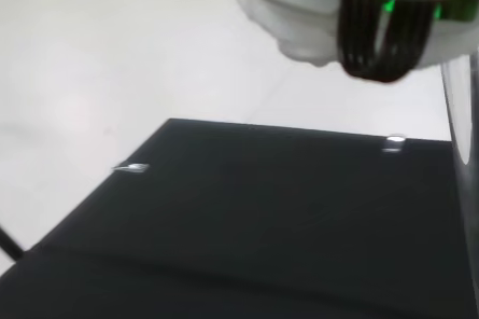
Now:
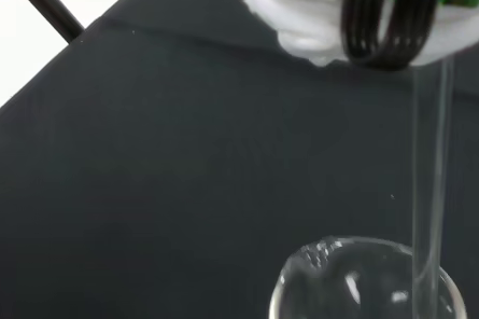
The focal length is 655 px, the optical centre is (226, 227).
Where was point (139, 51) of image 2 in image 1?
[68, 267]
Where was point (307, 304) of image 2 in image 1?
out of view
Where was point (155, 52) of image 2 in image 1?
[80, 267]
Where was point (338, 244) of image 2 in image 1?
out of view
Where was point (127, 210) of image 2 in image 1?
out of view
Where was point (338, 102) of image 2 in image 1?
[206, 298]
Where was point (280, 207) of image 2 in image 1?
out of view
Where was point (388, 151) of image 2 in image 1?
out of view
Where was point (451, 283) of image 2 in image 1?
out of view
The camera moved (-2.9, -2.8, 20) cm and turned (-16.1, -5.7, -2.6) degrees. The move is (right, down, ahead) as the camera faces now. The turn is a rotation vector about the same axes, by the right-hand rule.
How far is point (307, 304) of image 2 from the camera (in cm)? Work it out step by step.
Same point in image 1: out of view, so can't triangulate
Estimated depth ≈ 26.5 cm
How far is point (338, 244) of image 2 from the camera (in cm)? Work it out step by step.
Same point in image 1: out of view, so can't triangulate
Estimated depth ≈ 26.0 cm
